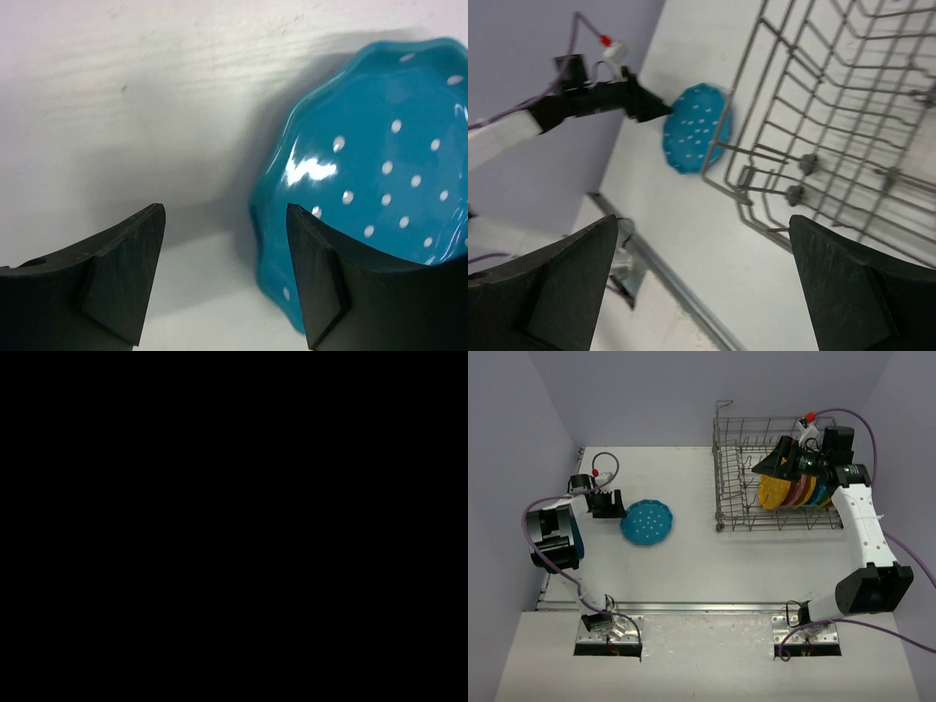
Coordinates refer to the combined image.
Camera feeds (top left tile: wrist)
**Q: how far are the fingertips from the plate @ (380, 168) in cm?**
It measures 10.5 cm.

